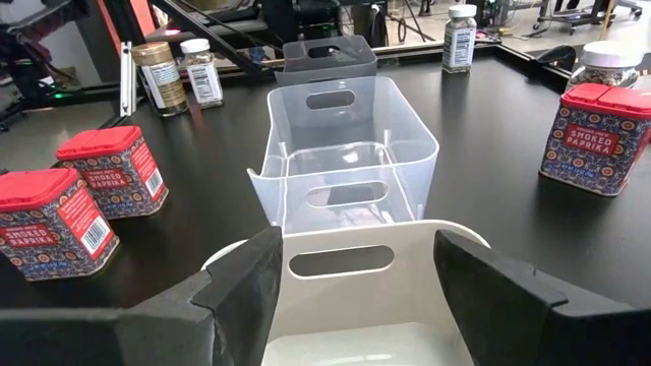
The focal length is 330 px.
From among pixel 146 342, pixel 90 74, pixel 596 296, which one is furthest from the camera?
pixel 90 74

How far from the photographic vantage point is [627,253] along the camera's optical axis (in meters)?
0.24

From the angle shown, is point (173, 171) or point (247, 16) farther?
point (247, 16)

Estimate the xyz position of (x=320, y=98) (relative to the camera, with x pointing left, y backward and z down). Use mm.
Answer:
(16, -403, -107)

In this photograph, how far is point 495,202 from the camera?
11.93 inches

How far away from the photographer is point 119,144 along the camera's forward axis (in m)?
0.30

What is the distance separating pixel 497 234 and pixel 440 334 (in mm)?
106

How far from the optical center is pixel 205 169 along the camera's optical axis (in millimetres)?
418

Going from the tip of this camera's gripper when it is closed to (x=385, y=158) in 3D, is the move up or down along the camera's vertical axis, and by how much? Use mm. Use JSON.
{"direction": "up", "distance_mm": 52}

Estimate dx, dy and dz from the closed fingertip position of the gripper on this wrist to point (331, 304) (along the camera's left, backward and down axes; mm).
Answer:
(12, -97, 55)

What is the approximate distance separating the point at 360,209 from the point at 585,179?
229 millimetres

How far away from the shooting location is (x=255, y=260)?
0.263 ft

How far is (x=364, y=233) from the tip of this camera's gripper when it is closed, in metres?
0.07

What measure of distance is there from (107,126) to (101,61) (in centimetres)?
93.6

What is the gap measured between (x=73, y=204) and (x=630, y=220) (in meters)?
0.45

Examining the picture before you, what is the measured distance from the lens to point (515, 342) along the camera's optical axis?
6.9 cm

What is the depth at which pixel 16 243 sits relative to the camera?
0.26 metres

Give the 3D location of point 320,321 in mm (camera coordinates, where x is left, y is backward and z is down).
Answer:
(8, -214, 88)

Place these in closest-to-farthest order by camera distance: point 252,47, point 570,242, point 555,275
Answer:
1. point 555,275
2. point 570,242
3. point 252,47

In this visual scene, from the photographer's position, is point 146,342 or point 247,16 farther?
point 247,16

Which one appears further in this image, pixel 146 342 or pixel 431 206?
pixel 431 206

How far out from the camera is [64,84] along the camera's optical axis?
2.448 feet

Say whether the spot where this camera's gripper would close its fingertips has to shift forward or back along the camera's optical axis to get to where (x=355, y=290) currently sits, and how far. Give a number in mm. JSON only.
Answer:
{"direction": "forward", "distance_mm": 92}

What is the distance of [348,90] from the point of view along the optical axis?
40.1cm

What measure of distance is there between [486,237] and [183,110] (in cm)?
55.6

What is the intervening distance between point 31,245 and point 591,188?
48.7cm

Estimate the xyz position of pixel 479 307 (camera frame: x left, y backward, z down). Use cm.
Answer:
(-3.6, -8.2, 3.0)
